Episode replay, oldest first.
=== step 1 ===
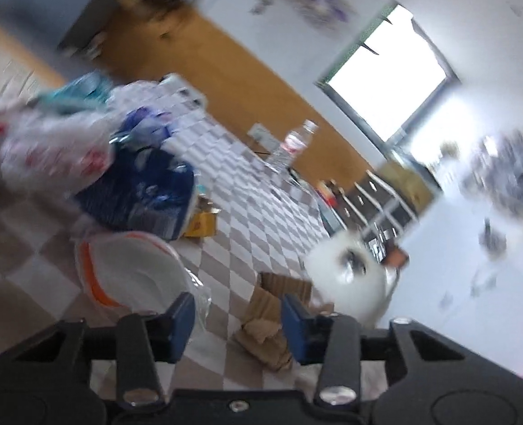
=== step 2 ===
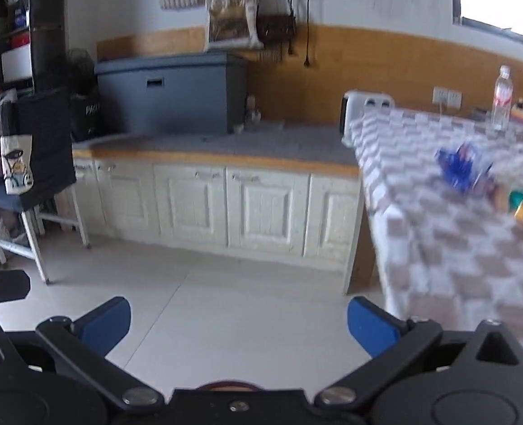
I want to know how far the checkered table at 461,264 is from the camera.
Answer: about 254 millimetres
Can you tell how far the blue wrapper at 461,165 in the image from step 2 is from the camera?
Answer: about 421 millimetres
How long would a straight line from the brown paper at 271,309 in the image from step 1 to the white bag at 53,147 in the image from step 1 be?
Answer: about 210 millimetres
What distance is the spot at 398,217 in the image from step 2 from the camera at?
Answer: about 327 millimetres
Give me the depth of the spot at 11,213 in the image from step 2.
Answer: about 1450 millimetres
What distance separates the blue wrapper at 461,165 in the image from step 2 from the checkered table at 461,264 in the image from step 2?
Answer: about 231 millimetres
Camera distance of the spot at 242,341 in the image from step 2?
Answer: about 1082 millimetres
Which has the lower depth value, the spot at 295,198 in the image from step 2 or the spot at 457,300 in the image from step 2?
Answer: the spot at 457,300 in the image from step 2
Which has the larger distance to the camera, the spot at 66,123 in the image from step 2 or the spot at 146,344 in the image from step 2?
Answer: the spot at 66,123 in the image from step 2
